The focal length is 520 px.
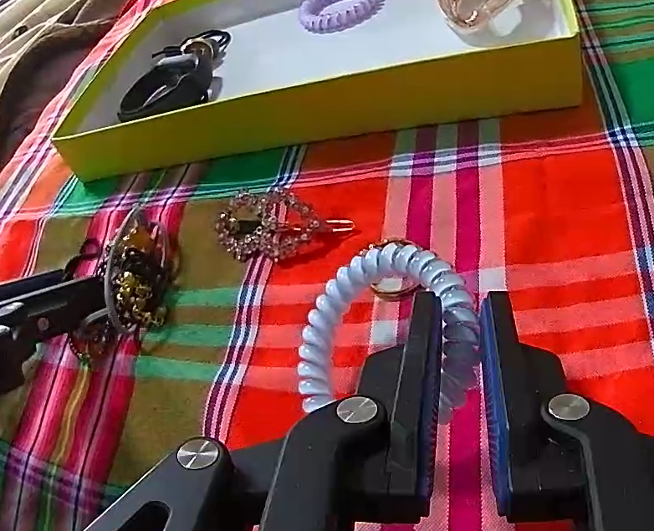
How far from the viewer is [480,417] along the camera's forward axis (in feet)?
0.437

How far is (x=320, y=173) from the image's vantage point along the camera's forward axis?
0.691 ft

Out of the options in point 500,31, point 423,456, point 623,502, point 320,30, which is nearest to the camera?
point 623,502

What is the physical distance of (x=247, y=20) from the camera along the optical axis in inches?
12.96

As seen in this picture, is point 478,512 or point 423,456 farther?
point 478,512

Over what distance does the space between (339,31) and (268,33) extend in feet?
0.187

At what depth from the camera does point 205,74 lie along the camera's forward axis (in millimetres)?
272

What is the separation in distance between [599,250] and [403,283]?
0.064 meters

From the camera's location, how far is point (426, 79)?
182 mm

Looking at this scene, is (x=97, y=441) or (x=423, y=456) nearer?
(x=423, y=456)

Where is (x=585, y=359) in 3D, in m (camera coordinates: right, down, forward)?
(0.070, 0.028, 0.129)

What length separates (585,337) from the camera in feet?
0.435

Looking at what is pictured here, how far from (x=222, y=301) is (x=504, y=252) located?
0.103m

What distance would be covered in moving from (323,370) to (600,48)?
0.607 ft

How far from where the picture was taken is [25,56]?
0.491 meters

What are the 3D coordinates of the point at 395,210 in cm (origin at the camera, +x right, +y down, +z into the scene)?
(2.5, -2.0, 18.4)

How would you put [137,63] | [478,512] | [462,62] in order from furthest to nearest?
[137,63] > [462,62] > [478,512]

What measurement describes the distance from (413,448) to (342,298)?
0.068 meters

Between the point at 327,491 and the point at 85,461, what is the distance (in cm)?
14.8

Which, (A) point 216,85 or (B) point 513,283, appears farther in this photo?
(A) point 216,85

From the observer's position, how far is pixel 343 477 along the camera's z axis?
2.87 inches

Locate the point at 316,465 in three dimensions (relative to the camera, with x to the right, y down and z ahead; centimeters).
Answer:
(-0.3, 3.0, 7.3)

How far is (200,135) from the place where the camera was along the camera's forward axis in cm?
23.0
